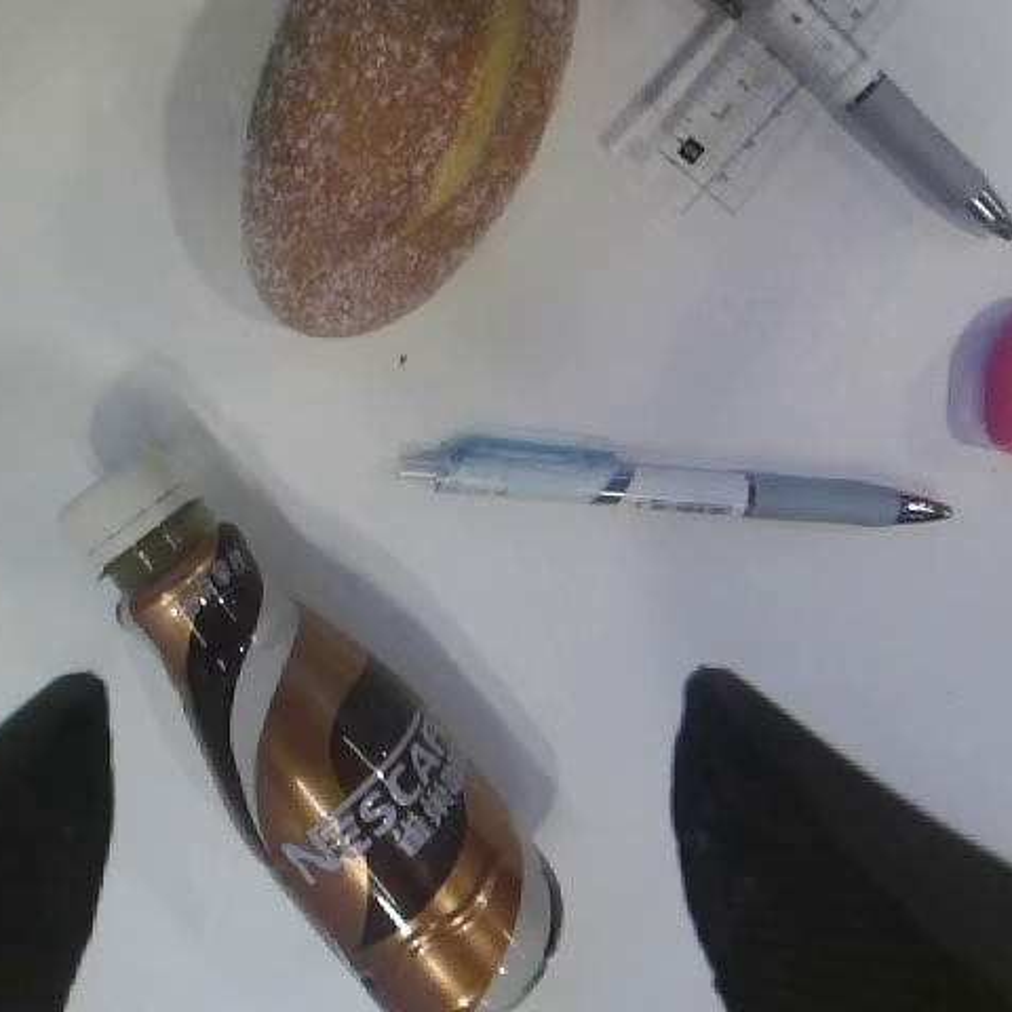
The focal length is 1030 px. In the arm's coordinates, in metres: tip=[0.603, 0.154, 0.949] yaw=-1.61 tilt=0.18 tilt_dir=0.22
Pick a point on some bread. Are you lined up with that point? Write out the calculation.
Bread: at (399, 117)
Where the gripper would land: (415, 471)
Offset right in the picture ≈ -0.004 m
Offset up in the picture ≈ 0.085 m
Picture right, in the arm's axes = (cos(yaw), sin(yaw)) = (cos(-1.61), sin(-1.61)) = (-0.039, -0.999)
Picture up, in the arm's axes = (-sin(yaw), cos(yaw)) = (0.999, -0.039)
Move = offset right × picture right + offset up × picture up = -0.004 × (-0.039, -0.999) + 0.085 × (0.999, -0.039) = (0.085, 0.001) m
Goal = tip + move = (0.603, 0.154) + (0.085, 0.001) = (0.688, 0.155) m
Length of the move = √(0.085² + 0.001²) = 0.085 m
Lined up (within 0.02 m)? 0.085 ≥ 0.02, so no
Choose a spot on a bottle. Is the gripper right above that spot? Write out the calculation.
Bottle: at (346, 789)
Where the gripper would land: (415, 471)
Offset right in the picture ≈ -0.014 m
Offset up in the picture ≈ -0.068 m
Picture right, in the arm's axes = (cos(yaw), sin(yaw)) = (cos(-1.61), sin(-1.61)) = (-0.039, -0.999)
Picture up, in the arm's axes = (-sin(yaw), cos(yaw)) = (0.999, -0.039)
Move = offset right × picture right + offset up × picture up = -0.014 × (-0.039, -0.999) + (-0.068) × (0.999, -0.039) = (-0.067, 0.017) m
Goal = tip + move = (0.603, 0.154) + (-0.067, 0.017) = (0.536, 0.171) m
Length of the move = √((-0.067)² + 0.017²) = 0.069 m
Lined up (within 0.02 m)? 0.069 ≥ 0.02, so no
